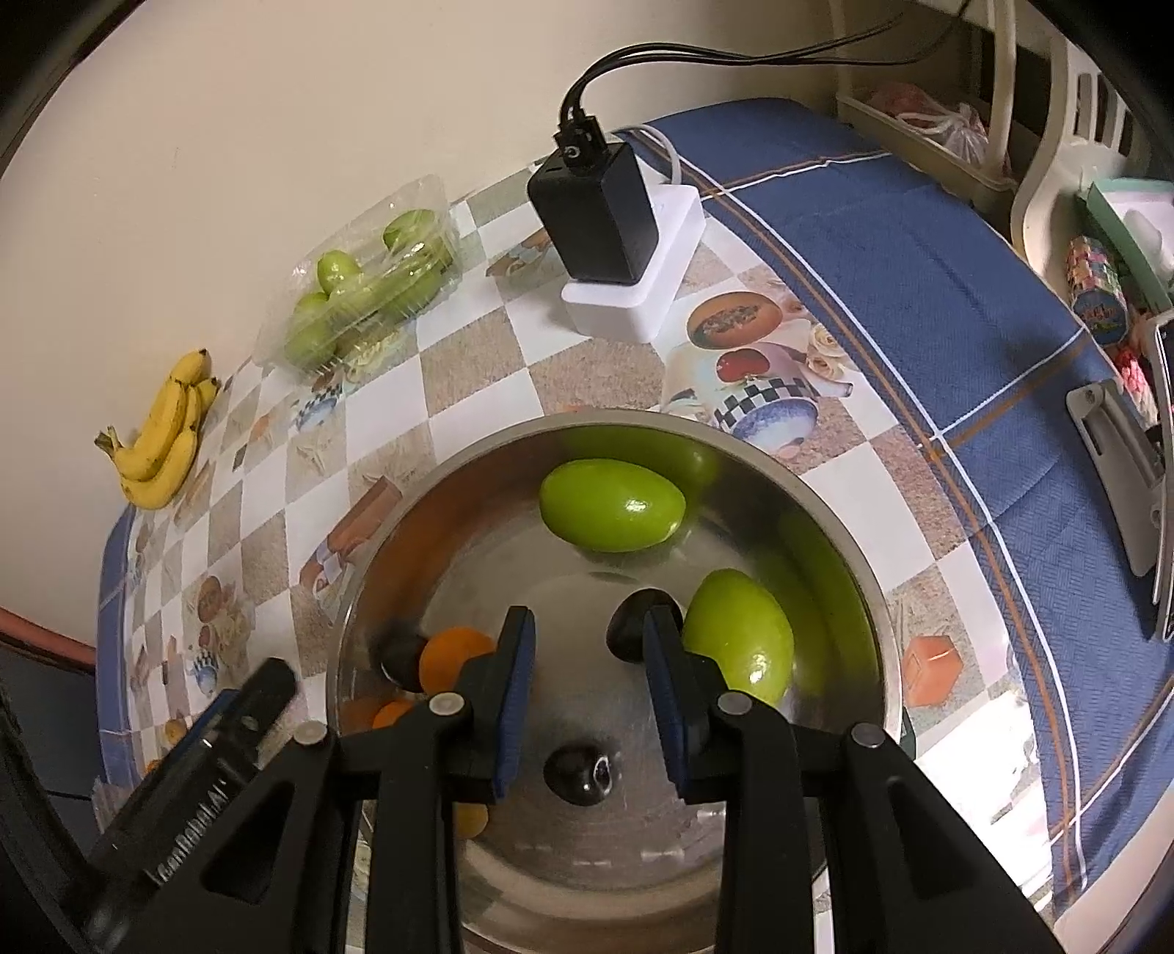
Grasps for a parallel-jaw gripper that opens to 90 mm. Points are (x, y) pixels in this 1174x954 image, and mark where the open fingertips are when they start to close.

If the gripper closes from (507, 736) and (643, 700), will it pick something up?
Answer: No

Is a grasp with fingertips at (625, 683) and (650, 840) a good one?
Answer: No

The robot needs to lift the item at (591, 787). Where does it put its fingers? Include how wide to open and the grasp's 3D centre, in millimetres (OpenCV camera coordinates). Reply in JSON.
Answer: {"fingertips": [[548, 725], [620, 816]], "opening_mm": 49, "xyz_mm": [0, 107, 159]}

